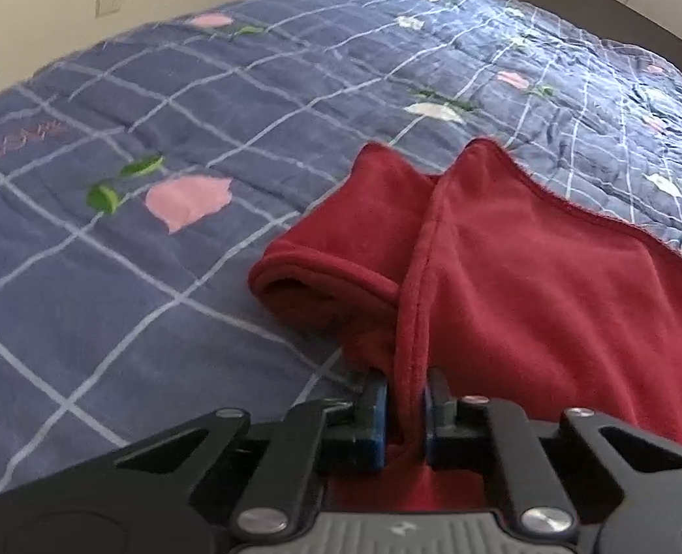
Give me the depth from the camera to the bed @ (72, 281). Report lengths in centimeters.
19.0 cm.

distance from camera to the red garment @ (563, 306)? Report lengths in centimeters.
21.1 cm.

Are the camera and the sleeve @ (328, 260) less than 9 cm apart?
No.

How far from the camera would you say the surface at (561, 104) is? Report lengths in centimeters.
52.0 cm.

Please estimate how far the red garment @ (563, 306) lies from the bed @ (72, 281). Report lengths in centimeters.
22.4 cm.

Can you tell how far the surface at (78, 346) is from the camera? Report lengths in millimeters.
170 mm.

